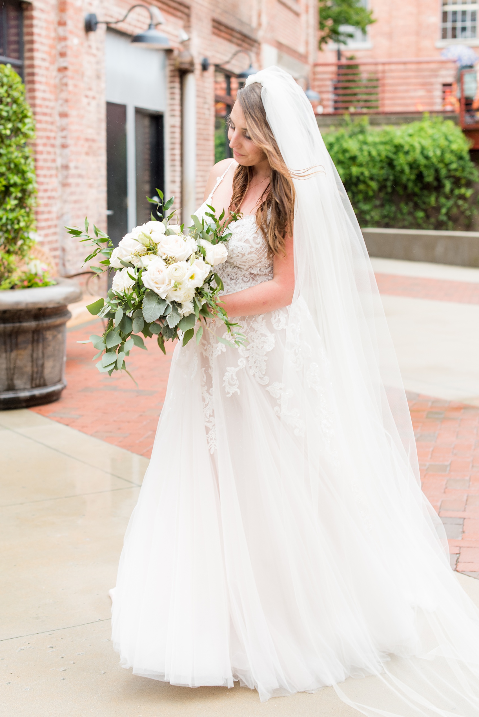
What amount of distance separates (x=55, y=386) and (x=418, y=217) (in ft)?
43.1

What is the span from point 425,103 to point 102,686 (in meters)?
23.9

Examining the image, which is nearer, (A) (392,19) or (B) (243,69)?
(B) (243,69)

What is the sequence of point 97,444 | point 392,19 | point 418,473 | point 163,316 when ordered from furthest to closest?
point 392,19
point 97,444
point 418,473
point 163,316

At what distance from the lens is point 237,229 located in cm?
272

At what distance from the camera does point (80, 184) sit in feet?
32.6

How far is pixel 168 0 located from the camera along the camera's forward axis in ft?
40.2

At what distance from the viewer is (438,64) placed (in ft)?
95.0

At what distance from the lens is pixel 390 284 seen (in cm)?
1261

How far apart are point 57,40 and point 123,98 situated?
2088 mm

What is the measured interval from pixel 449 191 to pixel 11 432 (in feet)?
46.0

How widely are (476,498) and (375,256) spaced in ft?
39.9

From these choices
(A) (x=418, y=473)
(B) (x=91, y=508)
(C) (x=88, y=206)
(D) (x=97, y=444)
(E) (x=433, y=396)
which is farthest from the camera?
(C) (x=88, y=206)

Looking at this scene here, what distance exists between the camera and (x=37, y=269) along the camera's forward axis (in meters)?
6.21

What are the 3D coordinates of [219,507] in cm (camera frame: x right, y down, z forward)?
(-7, 50, 269)

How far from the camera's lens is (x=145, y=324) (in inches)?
98.3

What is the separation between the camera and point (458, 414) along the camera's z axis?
5.96 metres

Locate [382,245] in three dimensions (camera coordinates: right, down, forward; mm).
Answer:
(2856, -2265, 15922)

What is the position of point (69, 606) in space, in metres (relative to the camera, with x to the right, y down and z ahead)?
(-0.67, 0.98, 3.14)

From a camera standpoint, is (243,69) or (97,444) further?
(243,69)

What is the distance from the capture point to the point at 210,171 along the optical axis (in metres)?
2.97

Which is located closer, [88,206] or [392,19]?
[88,206]

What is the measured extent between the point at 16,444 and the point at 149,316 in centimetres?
304
